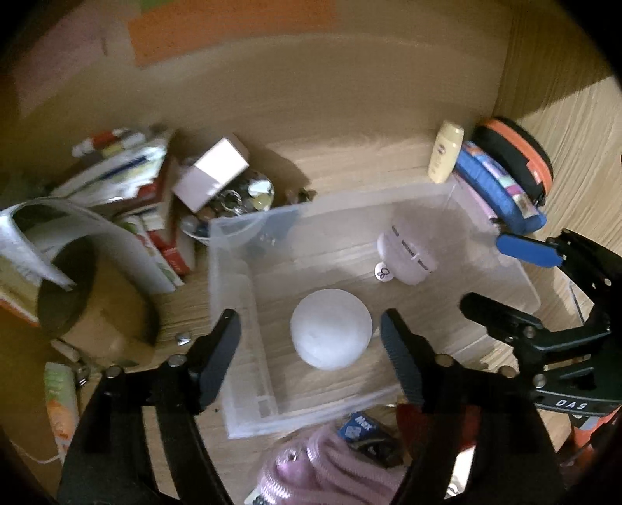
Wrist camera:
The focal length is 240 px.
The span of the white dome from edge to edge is 2.5 inches.
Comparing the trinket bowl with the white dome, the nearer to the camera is the white dome.
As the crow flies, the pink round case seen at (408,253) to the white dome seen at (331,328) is 3.5 inches.
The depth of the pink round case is 7.4 inches.
